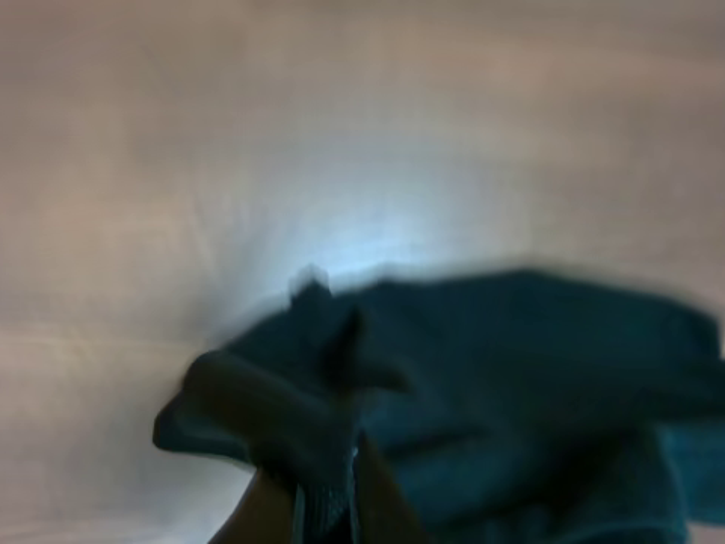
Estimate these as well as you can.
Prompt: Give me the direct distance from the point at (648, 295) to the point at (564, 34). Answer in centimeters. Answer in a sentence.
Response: distance from the point at (648, 295) to the point at (564, 34) is roughly 32.5 cm

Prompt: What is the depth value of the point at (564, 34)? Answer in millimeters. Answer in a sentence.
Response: The point at (564, 34) lies at roughly 607 mm from the camera.

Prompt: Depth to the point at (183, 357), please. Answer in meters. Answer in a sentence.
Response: In camera coordinates, the point at (183, 357) has a depth of 0.453 m.

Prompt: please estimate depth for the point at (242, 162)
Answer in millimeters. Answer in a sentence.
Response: The camera sees the point at (242, 162) at a depth of 498 mm.

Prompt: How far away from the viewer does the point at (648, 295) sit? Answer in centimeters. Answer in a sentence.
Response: The point at (648, 295) appears at a camera distance of 55.8 cm.

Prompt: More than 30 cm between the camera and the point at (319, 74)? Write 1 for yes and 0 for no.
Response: 1

